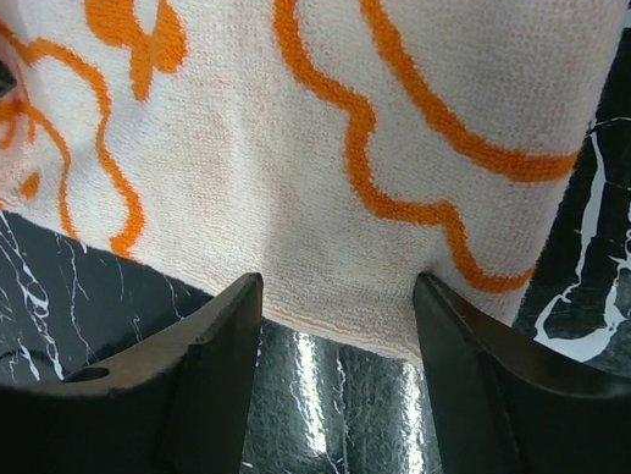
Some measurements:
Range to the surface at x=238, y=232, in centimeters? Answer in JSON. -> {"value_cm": 16.2}
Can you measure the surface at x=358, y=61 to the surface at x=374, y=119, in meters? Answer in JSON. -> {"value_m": 0.015}
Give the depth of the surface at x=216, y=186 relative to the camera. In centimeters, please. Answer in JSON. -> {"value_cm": 15.9}
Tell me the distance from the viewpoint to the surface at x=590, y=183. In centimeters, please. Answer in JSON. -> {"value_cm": 11.5}
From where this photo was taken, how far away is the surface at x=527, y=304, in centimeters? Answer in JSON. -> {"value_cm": 13.8}
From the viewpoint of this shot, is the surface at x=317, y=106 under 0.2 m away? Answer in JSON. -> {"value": true}
